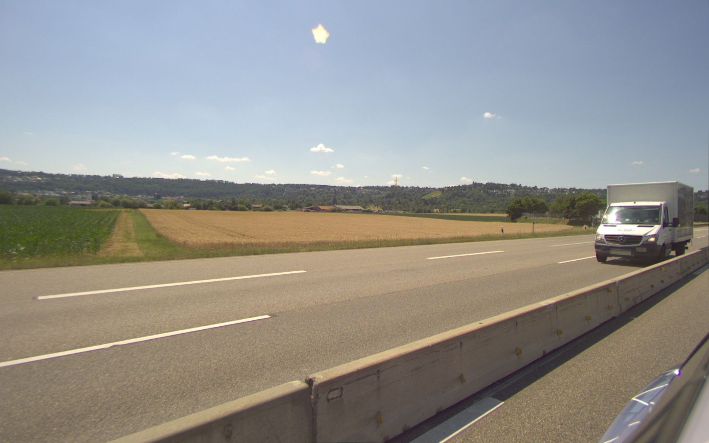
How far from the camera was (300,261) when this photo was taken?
12.8 metres

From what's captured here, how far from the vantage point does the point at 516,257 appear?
14792mm

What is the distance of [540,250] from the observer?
1784 centimetres

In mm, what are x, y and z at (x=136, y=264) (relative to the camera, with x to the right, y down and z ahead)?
(-6802, 1435, 11665)

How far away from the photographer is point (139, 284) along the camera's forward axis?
8277 mm

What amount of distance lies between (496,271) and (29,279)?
478 inches

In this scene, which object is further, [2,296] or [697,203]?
[697,203]

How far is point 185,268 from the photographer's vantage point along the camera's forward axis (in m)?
11.0

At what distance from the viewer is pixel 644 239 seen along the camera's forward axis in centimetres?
1248

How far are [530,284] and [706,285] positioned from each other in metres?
4.22

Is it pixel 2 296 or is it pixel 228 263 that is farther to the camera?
pixel 228 263

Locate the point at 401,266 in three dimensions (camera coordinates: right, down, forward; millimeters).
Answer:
(1673, 1522, 11787)

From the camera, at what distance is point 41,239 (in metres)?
25.4

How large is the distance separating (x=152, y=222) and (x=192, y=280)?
57.4 metres

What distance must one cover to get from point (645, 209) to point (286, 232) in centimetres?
3743

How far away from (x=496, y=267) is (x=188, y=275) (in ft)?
29.7

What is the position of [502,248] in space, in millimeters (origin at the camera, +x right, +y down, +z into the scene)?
(7892, 1563, 18921)

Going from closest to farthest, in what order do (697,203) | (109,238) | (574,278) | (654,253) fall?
(574,278)
(654,253)
(697,203)
(109,238)

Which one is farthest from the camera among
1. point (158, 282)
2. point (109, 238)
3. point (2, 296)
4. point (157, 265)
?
point (109, 238)

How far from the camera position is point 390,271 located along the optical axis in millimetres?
10658

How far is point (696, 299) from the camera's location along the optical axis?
695 centimetres

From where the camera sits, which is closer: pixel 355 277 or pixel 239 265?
pixel 355 277

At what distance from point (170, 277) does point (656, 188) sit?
56.8ft
